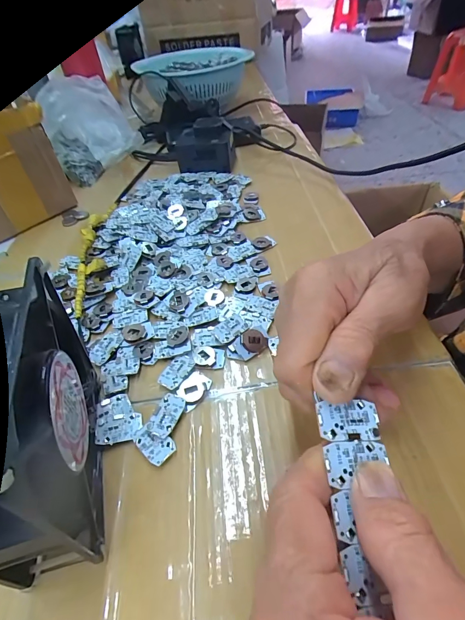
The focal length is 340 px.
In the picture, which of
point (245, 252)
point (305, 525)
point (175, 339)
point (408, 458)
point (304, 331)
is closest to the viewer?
point (305, 525)

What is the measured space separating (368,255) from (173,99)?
520 millimetres

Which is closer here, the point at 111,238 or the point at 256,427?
the point at 256,427

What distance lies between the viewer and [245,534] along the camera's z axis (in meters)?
0.181

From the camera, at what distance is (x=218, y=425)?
22.5 centimetres

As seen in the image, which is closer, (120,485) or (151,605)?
(151,605)

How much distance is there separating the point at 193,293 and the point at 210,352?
0.068 metres

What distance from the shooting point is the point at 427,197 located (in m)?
0.715

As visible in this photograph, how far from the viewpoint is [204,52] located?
2.302 ft

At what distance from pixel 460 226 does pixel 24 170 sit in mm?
442

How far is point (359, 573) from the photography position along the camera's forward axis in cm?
12.3

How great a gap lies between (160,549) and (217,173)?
17.21 inches

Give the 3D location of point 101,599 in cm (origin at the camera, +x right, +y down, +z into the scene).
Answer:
(-6.6, 14.7, 17.0)

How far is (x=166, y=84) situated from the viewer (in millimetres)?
570

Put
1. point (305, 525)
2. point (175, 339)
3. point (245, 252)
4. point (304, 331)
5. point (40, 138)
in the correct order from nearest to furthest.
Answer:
1. point (305, 525)
2. point (304, 331)
3. point (175, 339)
4. point (245, 252)
5. point (40, 138)

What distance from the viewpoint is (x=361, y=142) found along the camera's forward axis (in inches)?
96.15

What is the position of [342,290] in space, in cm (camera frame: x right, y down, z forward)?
(5.3, -1.0, 16.3)

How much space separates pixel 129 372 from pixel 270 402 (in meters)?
0.107

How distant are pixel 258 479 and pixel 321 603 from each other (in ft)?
0.372

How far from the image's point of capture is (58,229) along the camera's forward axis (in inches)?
16.60

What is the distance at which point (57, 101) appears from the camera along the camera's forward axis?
0.451 meters

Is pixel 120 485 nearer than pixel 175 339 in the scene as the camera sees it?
Yes

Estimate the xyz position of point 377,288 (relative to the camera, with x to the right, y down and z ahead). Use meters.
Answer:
(0.071, -0.011, 0.163)
